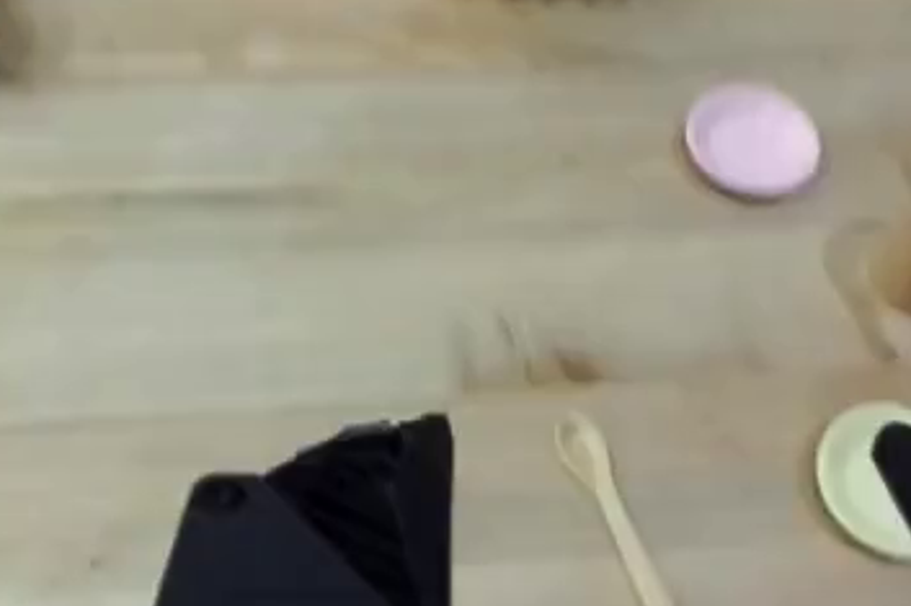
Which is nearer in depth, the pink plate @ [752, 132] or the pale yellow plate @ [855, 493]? pale yellow plate
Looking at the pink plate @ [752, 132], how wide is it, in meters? 0.079
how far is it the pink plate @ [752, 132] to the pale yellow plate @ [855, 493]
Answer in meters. 0.227
